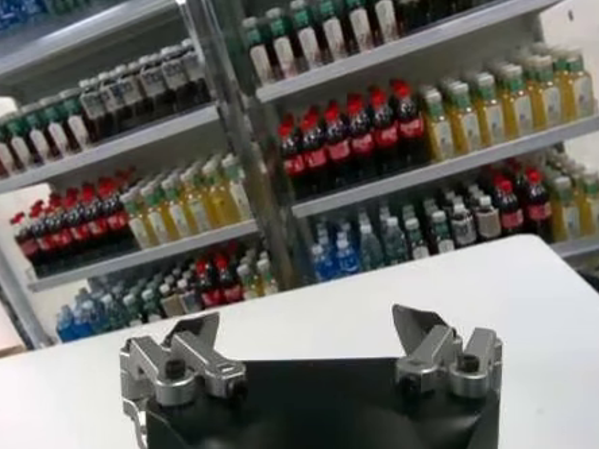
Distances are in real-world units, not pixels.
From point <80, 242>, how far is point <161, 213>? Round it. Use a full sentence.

The real-world distance between point <80, 242> and point <161, 213> is approximately 32 centimetres.

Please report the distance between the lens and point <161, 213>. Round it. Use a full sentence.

Point <161, 213> lies at roughly 143 centimetres from the camera.

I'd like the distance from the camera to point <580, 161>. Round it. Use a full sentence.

In this image, the depth of point <580, 161> is roughly 158 centimetres.

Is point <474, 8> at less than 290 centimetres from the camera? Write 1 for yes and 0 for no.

1

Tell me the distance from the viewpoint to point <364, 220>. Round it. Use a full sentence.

The depth of point <364, 220> is 142 centimetres.

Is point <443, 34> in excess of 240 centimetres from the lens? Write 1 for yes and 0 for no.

0

